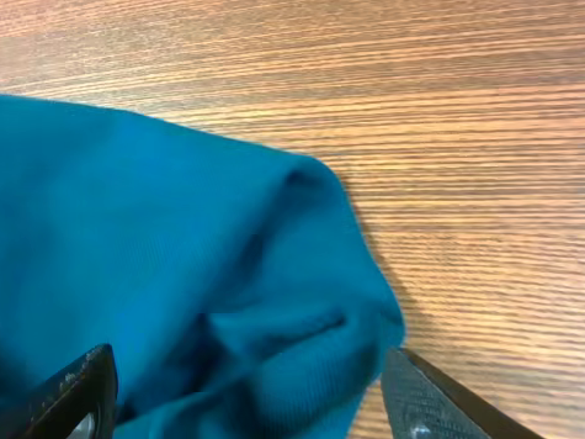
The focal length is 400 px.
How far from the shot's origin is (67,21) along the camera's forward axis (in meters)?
0.197

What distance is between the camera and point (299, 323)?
13.5cm

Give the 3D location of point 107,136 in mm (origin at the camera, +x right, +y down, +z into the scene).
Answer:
(-78, -35, 161)

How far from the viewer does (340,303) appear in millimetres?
136

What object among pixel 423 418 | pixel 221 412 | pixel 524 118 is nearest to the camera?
pixel 423 418

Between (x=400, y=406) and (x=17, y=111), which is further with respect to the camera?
(x=17, y=111)

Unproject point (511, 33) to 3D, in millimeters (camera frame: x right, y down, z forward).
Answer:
(83, -71, 158)

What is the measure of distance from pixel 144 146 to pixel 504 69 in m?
0.142

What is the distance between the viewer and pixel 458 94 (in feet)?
0.511

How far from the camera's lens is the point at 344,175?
15.5cm

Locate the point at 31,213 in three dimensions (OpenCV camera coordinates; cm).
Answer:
(-10.8, -0.2, 15.6)

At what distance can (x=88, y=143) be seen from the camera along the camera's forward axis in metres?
0.161

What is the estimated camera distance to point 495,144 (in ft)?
0.490

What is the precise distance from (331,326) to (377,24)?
0.404 ft

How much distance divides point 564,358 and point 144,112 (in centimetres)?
18.2

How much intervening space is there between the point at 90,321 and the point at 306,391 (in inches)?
3.30

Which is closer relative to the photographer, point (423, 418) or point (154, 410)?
point (423, 418)

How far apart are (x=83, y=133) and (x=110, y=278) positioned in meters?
0.063

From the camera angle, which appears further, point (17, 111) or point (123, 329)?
point (17, 111)

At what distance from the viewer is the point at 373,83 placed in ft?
0.532

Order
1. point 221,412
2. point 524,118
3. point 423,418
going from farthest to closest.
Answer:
point 524,118 → point 221,412 → point 423,418

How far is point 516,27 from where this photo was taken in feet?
0.519

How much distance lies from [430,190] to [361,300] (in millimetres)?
48
